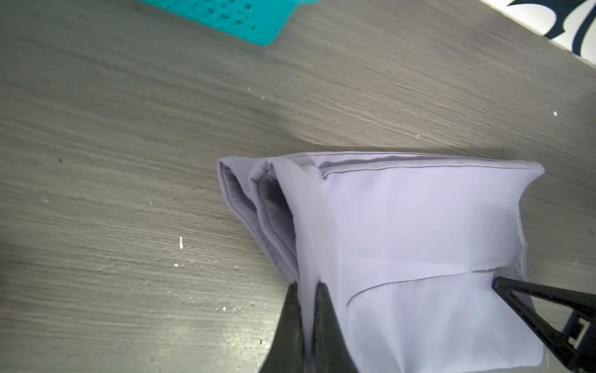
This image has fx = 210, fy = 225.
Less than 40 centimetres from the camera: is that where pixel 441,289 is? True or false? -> true
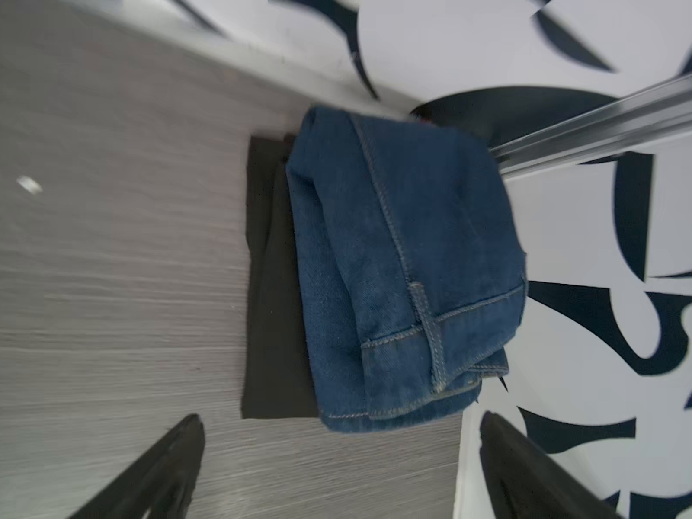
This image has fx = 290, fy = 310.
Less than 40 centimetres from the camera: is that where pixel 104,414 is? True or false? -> true
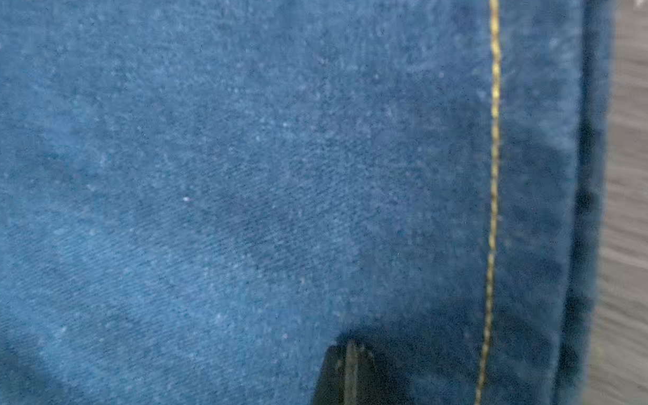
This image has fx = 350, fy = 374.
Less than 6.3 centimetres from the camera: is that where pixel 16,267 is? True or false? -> false
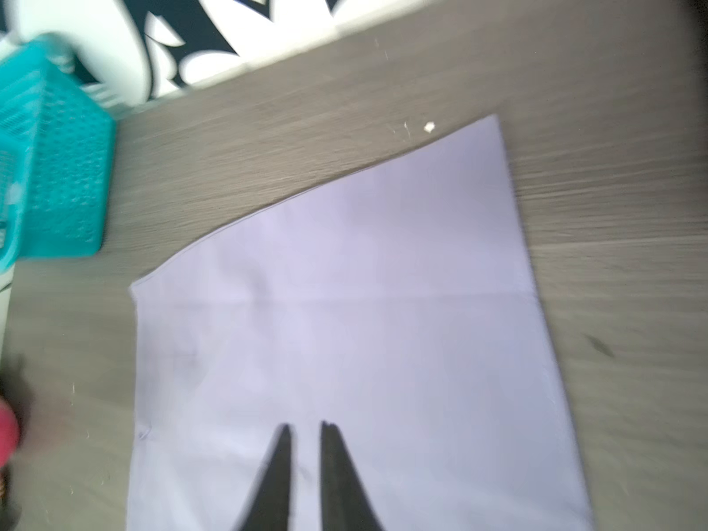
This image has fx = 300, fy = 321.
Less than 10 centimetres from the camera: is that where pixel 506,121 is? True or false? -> false
